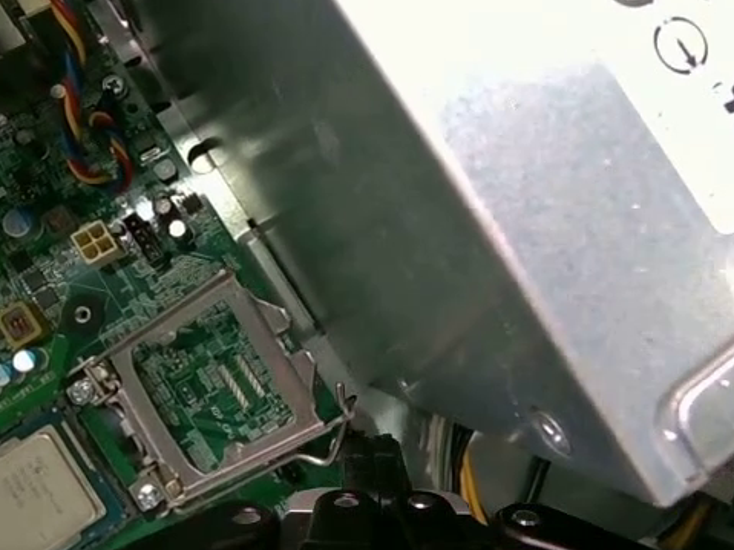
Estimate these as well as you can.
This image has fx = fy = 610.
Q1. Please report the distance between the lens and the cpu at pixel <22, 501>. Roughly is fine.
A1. 16 cm.

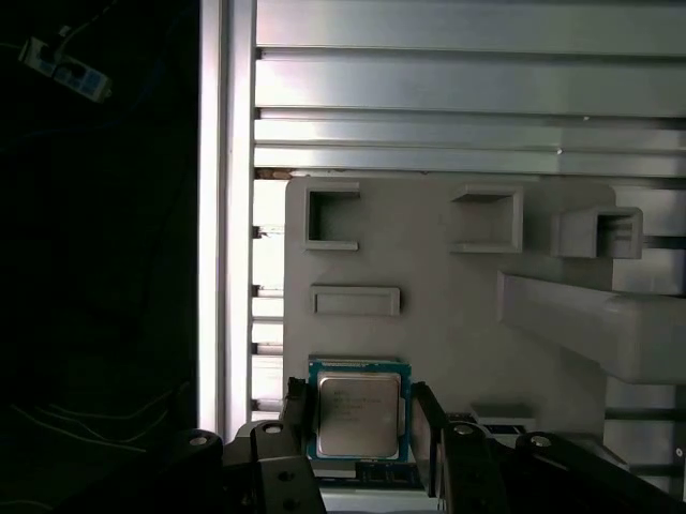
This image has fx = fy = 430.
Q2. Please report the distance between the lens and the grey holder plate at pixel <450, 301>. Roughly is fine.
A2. 28 cm.

